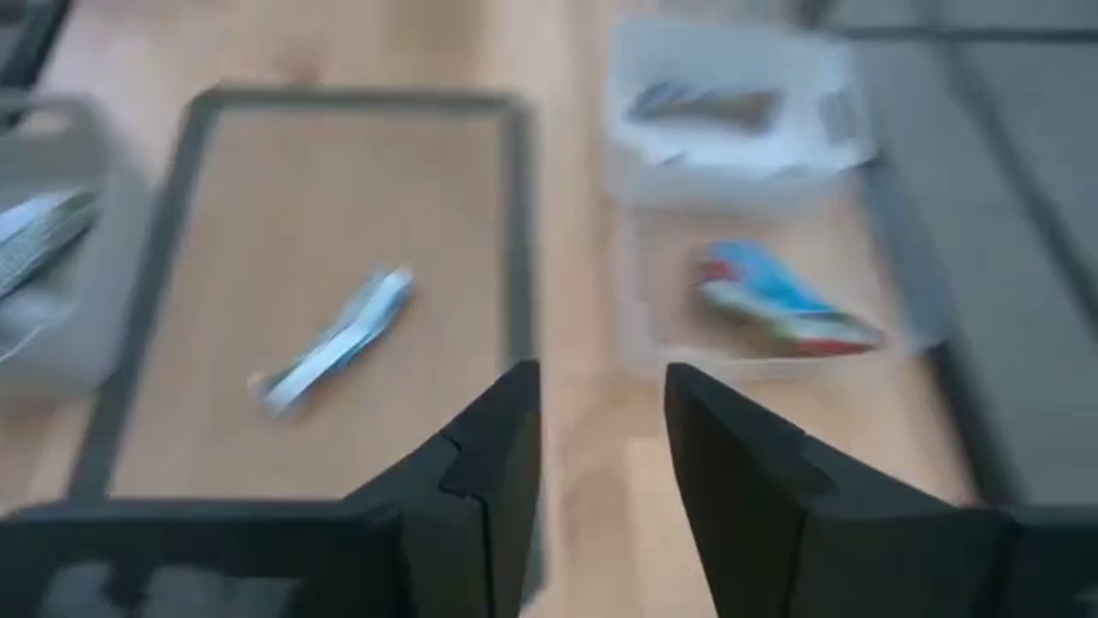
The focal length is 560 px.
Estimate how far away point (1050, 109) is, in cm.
185.1
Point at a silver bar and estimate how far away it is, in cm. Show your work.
Position in the image: (335, 344)
Endpoints: (268, 409), (409, 271)
Size in pixels = √((409 − 268)² + (409 − 271)²) = 197 px
True size ≈ 13.6 cm
Depth = focal length × true size ÷ size in pixels = 560 × 13.6 ÷ 197 = 38.7 cm
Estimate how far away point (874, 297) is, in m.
0.452
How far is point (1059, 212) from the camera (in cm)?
165.4
